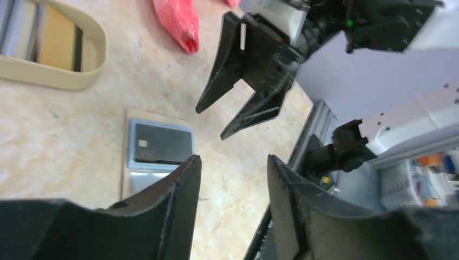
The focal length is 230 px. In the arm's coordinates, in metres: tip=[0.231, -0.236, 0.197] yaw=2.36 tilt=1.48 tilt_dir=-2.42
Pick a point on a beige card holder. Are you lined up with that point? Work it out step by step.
Beige card holder: pixel (23, 70)
Where the gripper would land, going straight down: (139, 217)
Offset right in the picture ≈ -0.157 m
Offset up in the picture ≈ 0.113 m
Picture right, in the arm's axes = (cos(yaw), sin(yaw)) = (cos(2.36), sin(2.36)) = (-0.710, 0.704)
Picture up, in the arm's axes = (-sin(yaw), cos(yaw)) = (-0.704, -0.710)
Move = offset right × picture right + offset up × picture up = -0.157 × (-0.710, 0.704) + 0.113 × (-0.704, -0.710) = (0.032, -0.191) m
Target = tip + move = (0.231, -0.236) + (0.032, -0.191) = (0.263, -0.427) m
Length of the move = √(0.032² + (-0.191)²) = 0.194 m
Lined up (within 0.02 m)? 0.194 ≥ 0.02, so no
